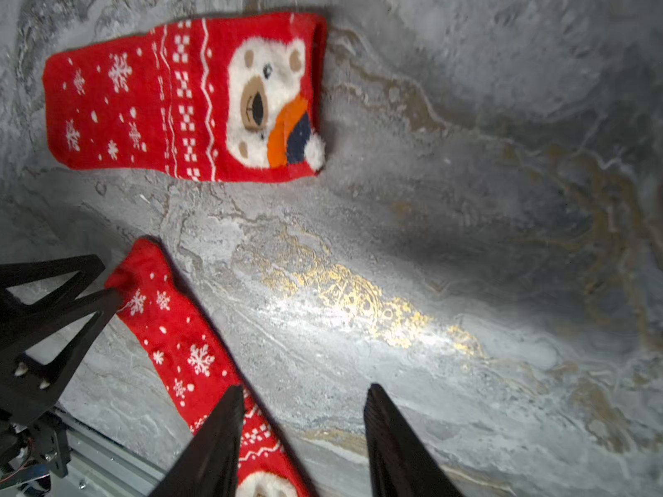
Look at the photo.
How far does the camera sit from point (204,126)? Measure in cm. 16.4
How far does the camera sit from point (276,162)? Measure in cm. 14.9
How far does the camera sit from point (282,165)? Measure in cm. 15.0
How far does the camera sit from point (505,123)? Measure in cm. 12.1
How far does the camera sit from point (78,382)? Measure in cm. 28.3
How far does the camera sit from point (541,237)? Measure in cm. 12.5
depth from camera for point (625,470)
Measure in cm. 13.1
